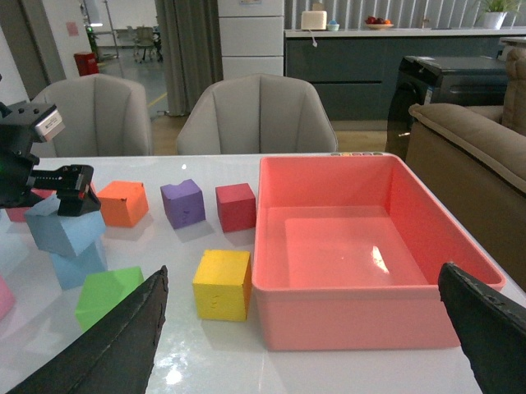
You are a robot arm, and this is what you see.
<question>The pink bin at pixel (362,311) within 300mm of the fingers' ends?
A: Yes B: No</question>
<answer>A</answer>
